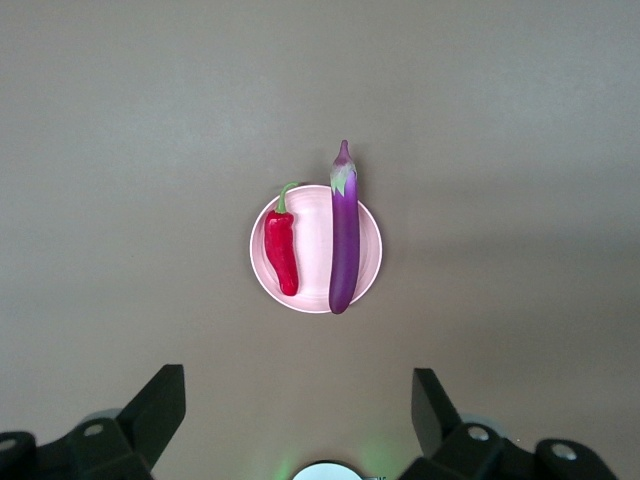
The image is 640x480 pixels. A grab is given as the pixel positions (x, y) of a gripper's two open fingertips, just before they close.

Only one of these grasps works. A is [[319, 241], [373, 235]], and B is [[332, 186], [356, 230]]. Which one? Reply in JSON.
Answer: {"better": "A", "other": "too_narrow"}

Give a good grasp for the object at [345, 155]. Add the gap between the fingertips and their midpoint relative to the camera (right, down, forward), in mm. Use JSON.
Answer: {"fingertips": [[326, 231], [366, 231]], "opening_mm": 58, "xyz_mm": [34, -18, 557]}

